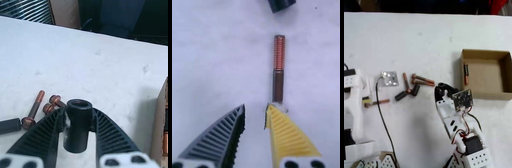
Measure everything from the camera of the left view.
Prompt: open gripper how much for the sleeve at pixel (77, 124)? Roughly is fine. Tell me briefly.
Response: That'd be about 20mm.

Prompt: I'd like the real length of the sleeve at pixel (77, 124), please. Roughly is fine. Tell me briefly.
Response: Best guess, 43mm.

